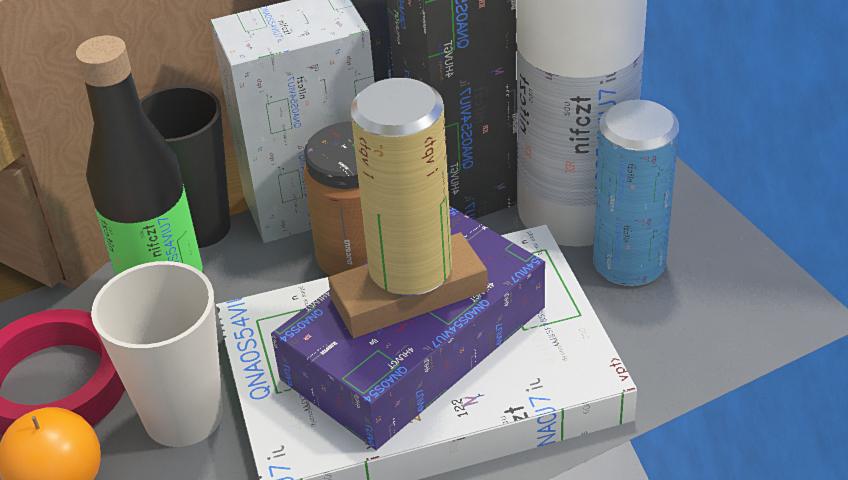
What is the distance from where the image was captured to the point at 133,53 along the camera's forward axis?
3.116 feet

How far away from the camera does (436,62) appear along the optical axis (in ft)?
2.98

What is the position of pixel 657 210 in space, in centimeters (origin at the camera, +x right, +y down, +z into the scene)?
(16.0, -2.0, 90.7)

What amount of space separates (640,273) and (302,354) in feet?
0.87

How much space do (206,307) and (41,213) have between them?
177 mm

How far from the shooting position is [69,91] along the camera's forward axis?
908 millimetres

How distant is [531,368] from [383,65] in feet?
0.97

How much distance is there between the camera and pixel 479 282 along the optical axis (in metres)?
0.84

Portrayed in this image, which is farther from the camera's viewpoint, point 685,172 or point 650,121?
point 685,172

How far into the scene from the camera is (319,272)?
0.98 metres

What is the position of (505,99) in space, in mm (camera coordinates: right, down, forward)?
(59, -102, 955)

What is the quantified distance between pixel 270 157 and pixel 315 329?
0.18 meters

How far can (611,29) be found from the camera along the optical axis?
0.86 m

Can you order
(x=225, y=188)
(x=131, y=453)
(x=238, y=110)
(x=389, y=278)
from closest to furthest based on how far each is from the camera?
(x=389, y=278), (x=131, y=453), (x=238, y=110), (x=225, y=188)

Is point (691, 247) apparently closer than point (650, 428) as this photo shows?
No

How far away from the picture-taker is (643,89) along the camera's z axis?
155.1cm

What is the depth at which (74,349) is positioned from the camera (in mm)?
940
